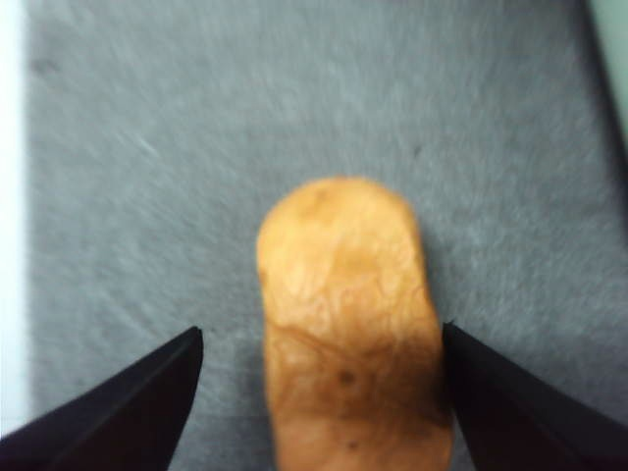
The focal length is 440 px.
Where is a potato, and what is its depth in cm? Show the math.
Location: (348, 335)
Endpoints: (264, 333), (438, 320)
Apparent size = sqrt((438 - 264)**2 + (333 - 320)**2) = 174 px
True size ~ 4.1 cm
Depth = focal length * true size / apparent size = 440 * 4.1 / 174 = 10.4 cm
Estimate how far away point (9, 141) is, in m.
0.160
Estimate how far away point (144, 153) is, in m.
0.163
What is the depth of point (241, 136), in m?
0.167
